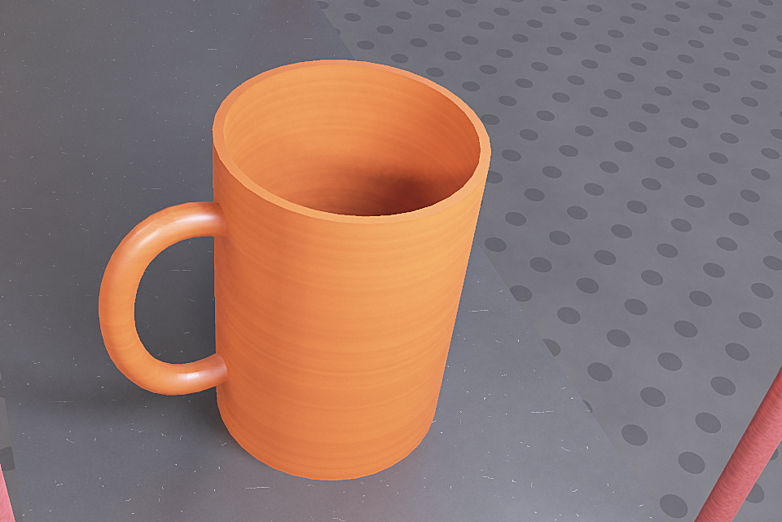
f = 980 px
Point column 247, row 95 — depth?
0.294 meters
How far into the scene is the mug at column 320, row 282, counting from the camera?
0.267 meters
Checking: how far is point column 729, row 315 from my camera right now?
0.842 meters
How far does the camera sit from point column 178, row 12?
0.542 meters
how far is it point column 178, row 12 to point column 247, row 95
0.274 meters
From the camera's point of view, is point column 201, row 283 or point column 290, row 182 farther away?
Point column 201, row 283
how far away is point column 300, row 103 from the camera in this shot
0.313 meters
